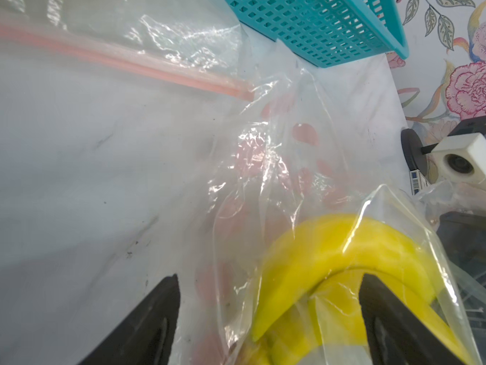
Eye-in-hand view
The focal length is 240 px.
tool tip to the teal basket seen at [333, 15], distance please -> About 227 mm.
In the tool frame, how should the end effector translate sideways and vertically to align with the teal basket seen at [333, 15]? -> 59 mm to the right and 93 mm up.
